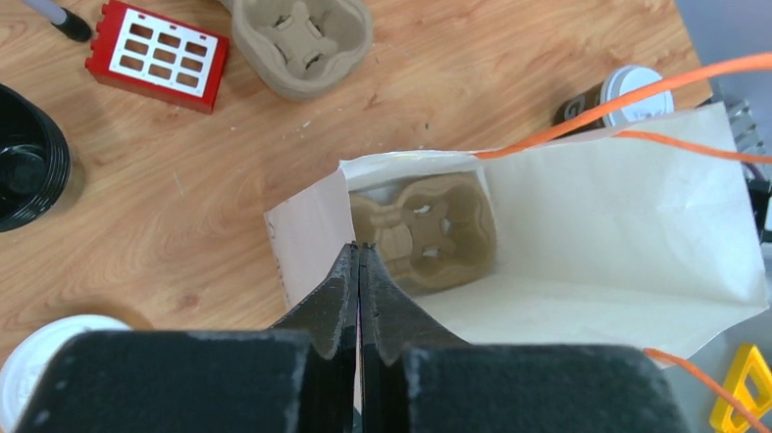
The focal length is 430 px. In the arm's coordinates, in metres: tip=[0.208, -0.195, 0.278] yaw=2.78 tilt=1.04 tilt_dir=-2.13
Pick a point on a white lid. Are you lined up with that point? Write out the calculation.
White lid: at (25, 365)
Going straight down, the gripper lands at: (275, 252)
Offset right in the image ≈ -0.176 m
Offset up in the image ≈ -0.084 m
Image right, in the arm's axes = (cos(yaw), sin(yaw)) = (cos(2.78), sin(2.78)) = (-0.935, 0.354)
Image up, in the arm's axes = (-sin(yaw), cos(yaw)) = (-0.354, -0.935)
Move = offset right × image right + offset up × image up = -0.176 × (-0.935, 0.354) + (-0.084) × (-0.354, -0.935) = (0.194, 0.016) m
Target = tip + move = (0.208, -0.195) + (0.194, 0.016) = (0.402, -0.179) m
Distance to move = √(0.194² + 0.016²) = 0.195 m
Lined up (within 0.02 m)? 0.195 ≥ 0.02, so no
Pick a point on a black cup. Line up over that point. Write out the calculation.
Black cup: at (5, 151)
Going straight down, the gripper lands at: (275, 252)
Offset right in the image ≈ -0.199 m
Offset up in the image ≈ 0.070 m
Image right, in the arm's axes = (cos(yaw), sin(yaw)) = (cos(2.78), sin(2.78)) = (-0.935, 0.354)
Image up, in the arm's axes = (-sin(yaw), cos(yaw)) = (-0.354, -0.935)
Move = offset right × image right + offset up × image up = -0.199 × (-0.935, 0.354) + 0.070 × (-0.354, -0.935) = (0.161, -0.136) m
Target = tip + move = (0.208, -0.195) + (0.161, -0.136) = (0.369, -0.331) m
Distance to move = √(0.161² + (-0.136)²) = 0.211 m
Lined up to begin with (within 0.02 m)? 0.211 ≥ 0.02, so no
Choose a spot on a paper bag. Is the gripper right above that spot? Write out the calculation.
Paper bag: at (629, 264)
Going straight down, the gripper lands at: (275, 252)
Offset right in the image ≈ 0.211 m
Offset up in the image ≈ -0.006 m
Image right, in the arm's axes = (cos(yaw), sin(yaw)) = (cos(2.78), sin(2.78)) = (-0.935, 0.354)
Image up, in the arm's axes = (-sin(yaw), cos(yaw)) = (-0.354, -0.935)
Move = offset right × image right + offset up × image up = 0.211 × (-0.935, 0.354) + (-0.006) × (-0.354, -0.935) = (-0.195, 0.080) m
Target = tip + move = (0.208, -0.195) + (-0.195, 0.080) = (0.013, -0.115) m
Distance to move = √((-0.195)² + 0.080²) = 0.211 m
Lined up (within 0.02 m)? 0.211 ≥ 0.02, so no
